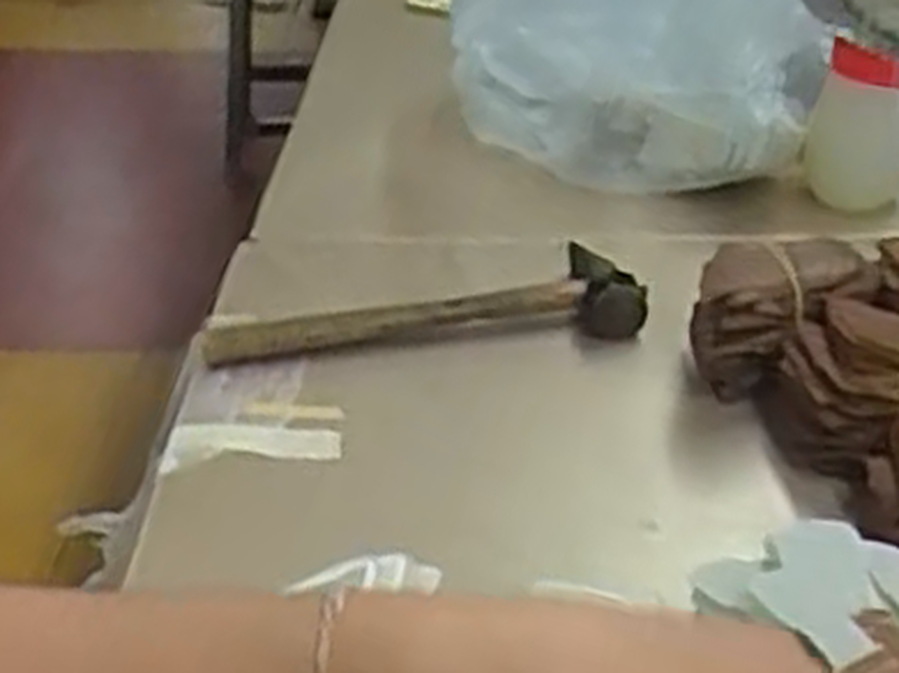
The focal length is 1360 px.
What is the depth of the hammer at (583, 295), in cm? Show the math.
Edge pixels: (211, 320), (648, 290)
Real span across the view ≈ 25.3 cm
Apparent span = √((648 − 211)² + (320 − 290)²) = 438 px
Distance = focal length × real span / apparent span = 1360 × 25.3 / 438 = 78.6 cm
